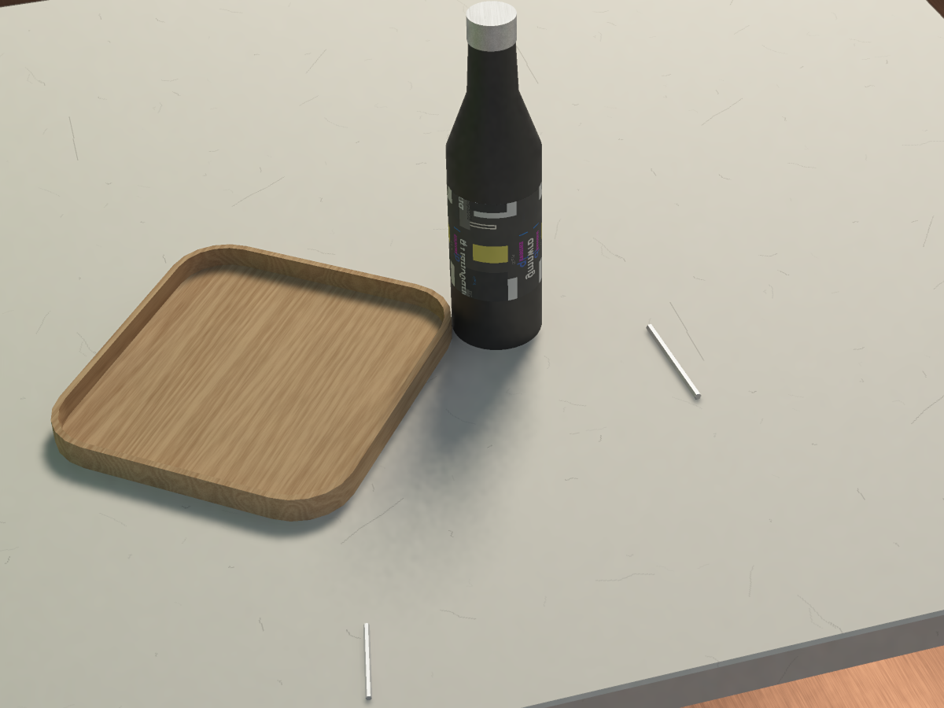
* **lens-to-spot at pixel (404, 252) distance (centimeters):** 134.5
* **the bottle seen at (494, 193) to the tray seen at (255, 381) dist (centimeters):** 19.9
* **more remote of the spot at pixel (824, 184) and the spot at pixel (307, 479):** spot at pixel (824, 184)
